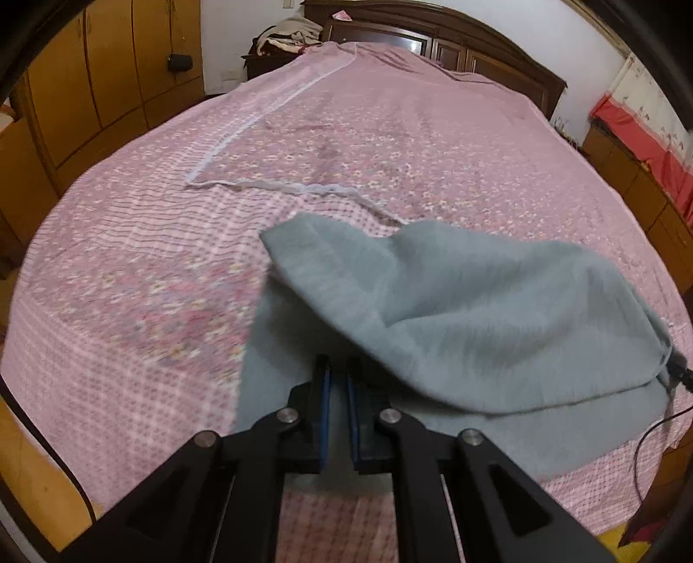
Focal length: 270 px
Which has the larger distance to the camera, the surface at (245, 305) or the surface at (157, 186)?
The surface at (157, 186).
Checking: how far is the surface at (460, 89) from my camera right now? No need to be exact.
0.83 m.
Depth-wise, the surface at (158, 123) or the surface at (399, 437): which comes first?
The surface at (399, 437).
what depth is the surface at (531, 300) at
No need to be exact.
0.17 m.
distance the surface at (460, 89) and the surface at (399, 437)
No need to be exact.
1.36 m.
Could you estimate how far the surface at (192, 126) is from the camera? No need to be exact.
0.30 m.
